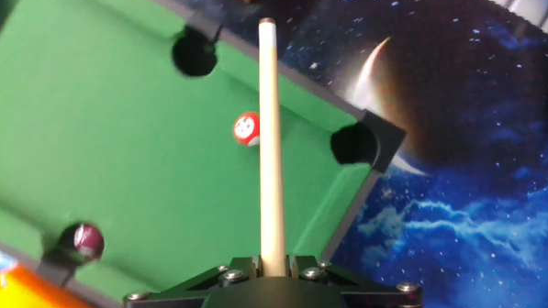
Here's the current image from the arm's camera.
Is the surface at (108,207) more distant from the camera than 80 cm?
no
